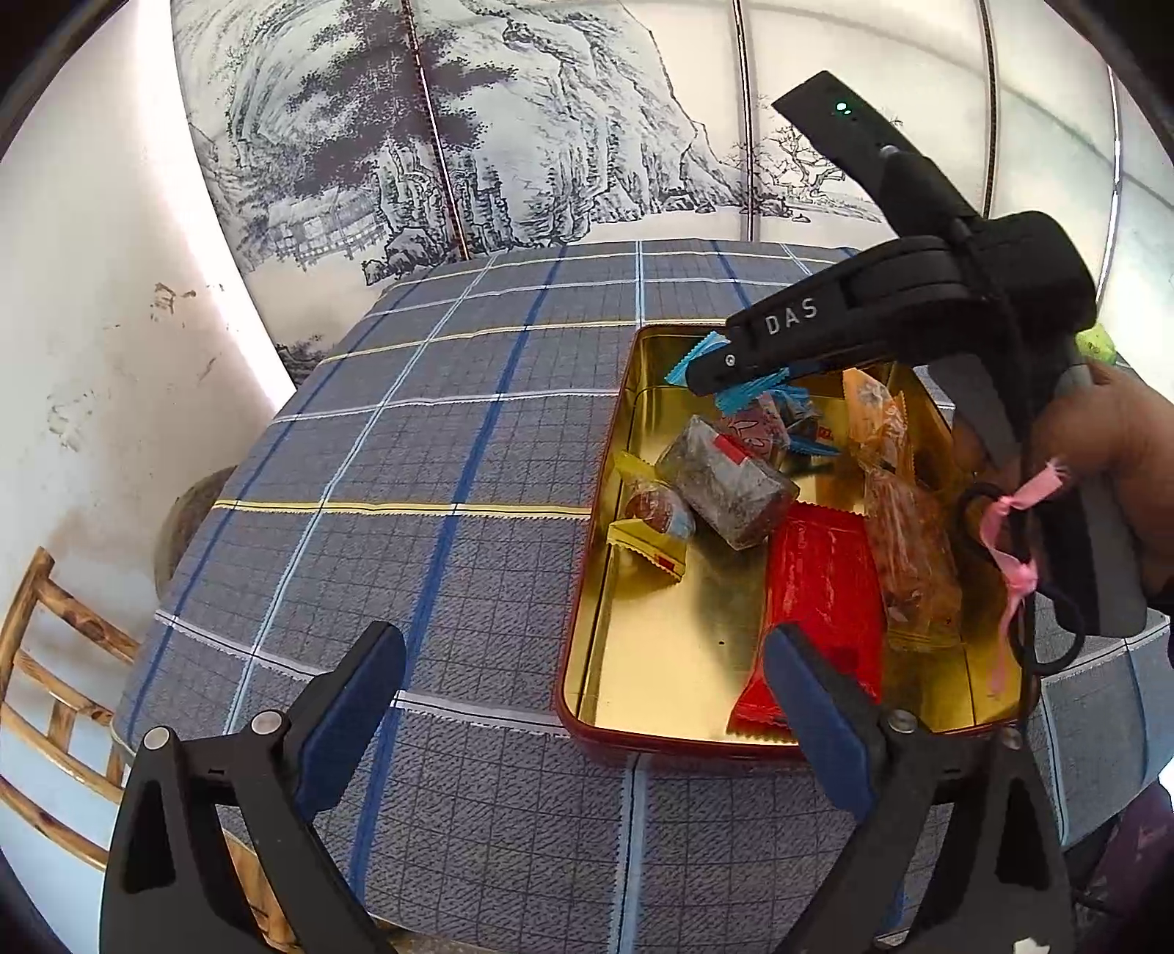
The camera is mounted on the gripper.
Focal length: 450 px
Give your best guess for how wide the grey-brown bar is. Answer: 4 centimeters
How far is the gold tin from where the picture was taken? Answer: 18 centimeters
Which is the closer of the two, the plaid tablecloth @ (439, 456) or the orange bag? Answer: the orange bag
What distance separates the bright red packet from the camera? Answer: 17 centimeters
